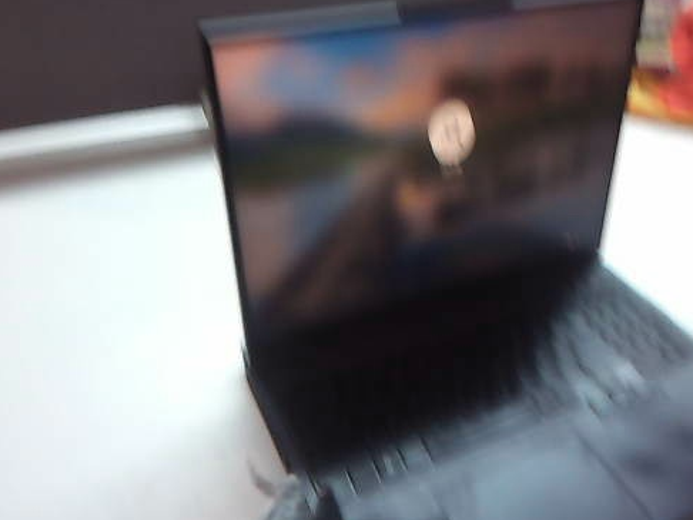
Range to the point at (347, 70)?
Roughly 42.7 centimetres.
How far away does the point at (312, 0) sit from the point where this was shot?
Roughly 83.8 centimetres.
What depth would a depth sensor at the camera report for the point at (257, 214)?
Roughly 45.0 centimetres.
How far do you reckon the point at (345, 345) is from the point at (449, 29)?
Roughly 25.4 centimetres.
What's the camera depth reading for the point at (345, 345)?
Roughly 52.5 centimetres.
Give me the direct distance from the point at (370, 479) to the point at (599, 59).
Roughly 37.2 centimetres.
What's the spatial distance between the point at (312, 0) and the point at (257, 214)?
Roughly 49.4 centimetres.
